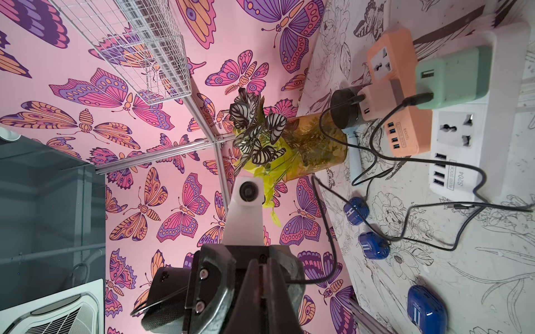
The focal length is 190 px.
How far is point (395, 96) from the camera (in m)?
0.243
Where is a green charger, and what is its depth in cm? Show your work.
Position in the image: (454, 75)
Edges: (449, 54), (460, 103)
Span in pixels = √((460 − 449)² + (103 − 54)²) = 50 px
True span ≈ 4.0 cm
Depth = focal length × true span / span in pixels = 190 × 4.0 / 50 = 15.2 cm
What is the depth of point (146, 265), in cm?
78.5
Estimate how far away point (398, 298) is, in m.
0.413
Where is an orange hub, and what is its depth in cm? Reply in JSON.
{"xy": [409, 132], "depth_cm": 25.0}
